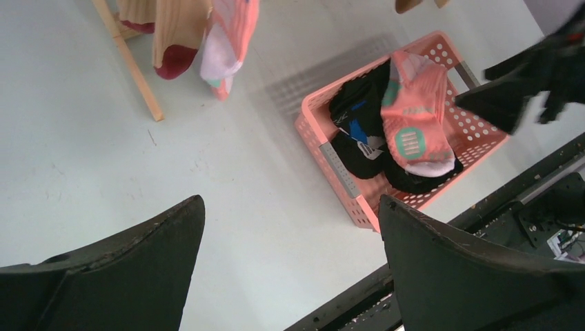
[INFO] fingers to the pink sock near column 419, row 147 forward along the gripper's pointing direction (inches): 9.0
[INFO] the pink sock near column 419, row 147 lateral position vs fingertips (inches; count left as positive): -7.7
